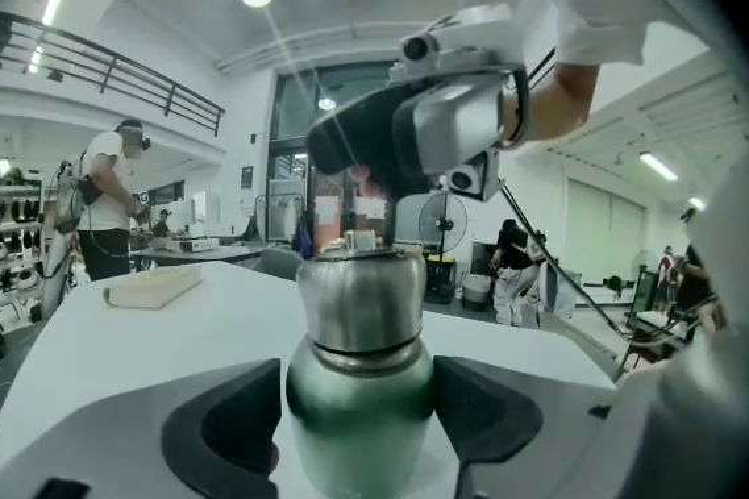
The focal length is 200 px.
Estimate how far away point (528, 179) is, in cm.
249.1
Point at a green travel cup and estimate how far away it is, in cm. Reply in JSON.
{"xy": [357, 420], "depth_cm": 5.8}
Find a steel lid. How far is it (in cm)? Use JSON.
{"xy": [362, 302], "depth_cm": 5.7}
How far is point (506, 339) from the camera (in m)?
0.262
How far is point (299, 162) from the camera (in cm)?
330.0
